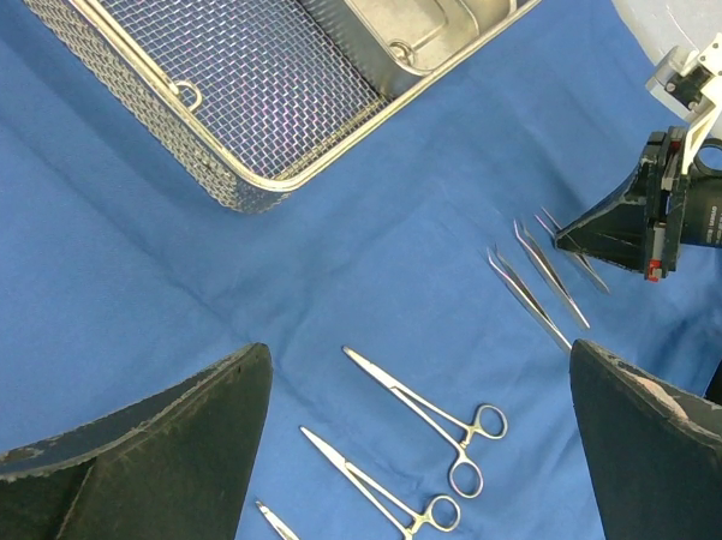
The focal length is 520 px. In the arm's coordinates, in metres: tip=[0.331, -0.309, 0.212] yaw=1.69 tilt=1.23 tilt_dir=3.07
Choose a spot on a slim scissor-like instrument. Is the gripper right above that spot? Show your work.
Slim scissor-like instrument: at (407, 396)
Where the gripper would land: (272, 403)
Offset right in the picture: about 0.093 m
Offset up in the picture: about 0.009 m
Picture right, in the arm's axes = (cos(yaw), sin(yaw)) = (cos(1.69), sin(1.69)) = (-0.119, 0.993)
Picture up, in the arm's axes = (-sin(yaw), cos(yaw)) = (-0.993, -0.119)
Move = offset right * picture right + offset up * picture up = 0.093 * (-0.119, 0.993) + 0.009 * (-0.993, -0.119) = (-0.020, 0.091) m
Goal = tip + move = (0.331, -0.309) + (-0.020, 0.091) = (0.311, -0.218) m
Distance to move = sqrt((-0.020)^2 + 0.091^2) = 0.093 m
Lined up (within 0.02 m)? 0.093 >= 0.02, so no
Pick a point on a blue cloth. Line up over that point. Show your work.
Blue cloth: at (93, 282)
Where the gripper would land: (272, 403)
Offset right in the picture: about -0.102 m
Offset up in the picture: about 0.062 m
Picture right, in the arm's axes = (cos(yaw), sin(yaw)) = (cos(1.69), sin(1.69)) = (-0.119, 0.993)
Picture up, in the arm's axes = (-sin(yaw), cos(yaw)) = (-0.993, -0.119)
Move = offset right * picture right + offset up * picture up = -0.102 * (-0.119, 0.993) + 0.062 * (-0.993, -0.119) = (-0.049, -0.109) m
Goal = tip + move = (0.331, -0.309) + (-0.049, -0.109) = (0.282, -0.418) m
Distance to move = sqrt((-0.049)^2 + (-0.109)^2) = 0.120 m
Already lined up (within 0.02 m)? 0.120 >= 0.02, so no
